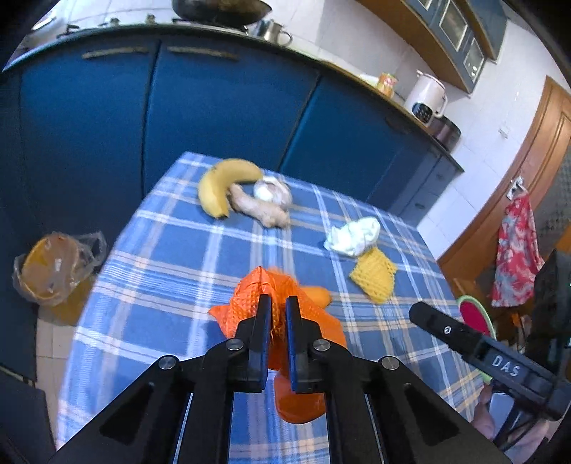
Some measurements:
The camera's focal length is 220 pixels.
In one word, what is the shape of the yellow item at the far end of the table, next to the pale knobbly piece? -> Curved
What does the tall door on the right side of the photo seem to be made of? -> The door seems to be made of wood.
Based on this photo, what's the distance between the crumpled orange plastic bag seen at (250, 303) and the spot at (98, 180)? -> About 54.9 cm, straight-line.
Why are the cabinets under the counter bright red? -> The cabinets under the counter are not red; they are dark blue.
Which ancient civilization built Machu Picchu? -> The Inca
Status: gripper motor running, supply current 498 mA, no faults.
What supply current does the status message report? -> 498 mA
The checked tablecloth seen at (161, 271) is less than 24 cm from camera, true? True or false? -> True
